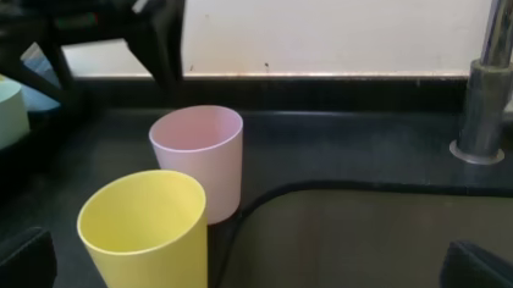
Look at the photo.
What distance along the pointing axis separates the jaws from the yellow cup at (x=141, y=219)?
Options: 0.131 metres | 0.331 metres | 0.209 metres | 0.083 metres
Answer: 0.131 metres
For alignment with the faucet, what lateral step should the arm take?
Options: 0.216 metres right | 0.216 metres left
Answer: 0.216 metres right
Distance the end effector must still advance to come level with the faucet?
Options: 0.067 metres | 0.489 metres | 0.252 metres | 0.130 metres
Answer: 0.252 metres
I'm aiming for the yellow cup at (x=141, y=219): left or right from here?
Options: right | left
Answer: left
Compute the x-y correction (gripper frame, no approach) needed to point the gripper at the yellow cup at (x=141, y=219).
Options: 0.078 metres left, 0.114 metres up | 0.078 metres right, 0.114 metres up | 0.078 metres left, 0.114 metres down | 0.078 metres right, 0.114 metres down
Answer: 0.078 metres left, 0.114 metres down
